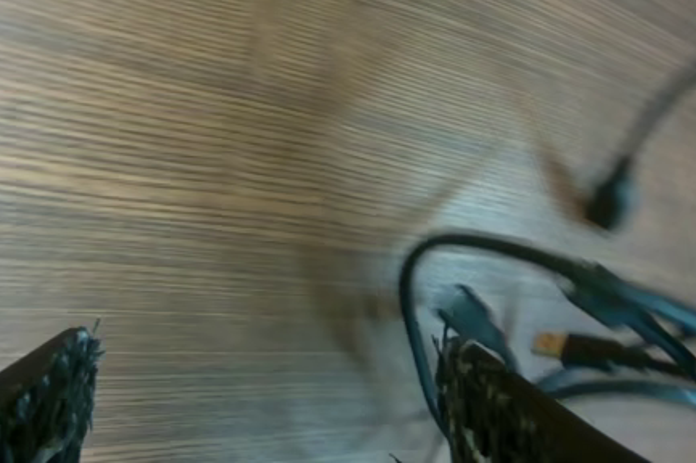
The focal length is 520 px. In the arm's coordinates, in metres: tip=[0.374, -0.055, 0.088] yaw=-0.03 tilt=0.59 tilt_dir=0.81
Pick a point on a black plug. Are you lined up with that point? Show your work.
Black plug: pixel (614, 198)
Spot straight below the gripper: (155, 259)
Error right in the picture ≈ 0.265 m
Error up in the picture ≈ 0.016 m
Picture right, in the arm's axes = (cos(yaw), sin(yaw)) = (cos(-0.03), sin(-0.03)) = (1.000, -0.030)
Picture up, in the arm's axes = (-sin(yaw), cos(yaw)) = (0.030, 1.000)
Move = error right · picture right + error up · picture up = 0.265 · (1.000, -0.030) + 0.016 · (0.030, 1.000) = (0.265, 0.008) m
Target = tip + move = (0.374, -0.055) + (0.265, 0.008) = (0.639, -0.047) m
Distance to move = √(0.265² + 0.008²) = 0.265 m
Lined up (within 0.02 m)? 0.265 ≥ 0.02, so no
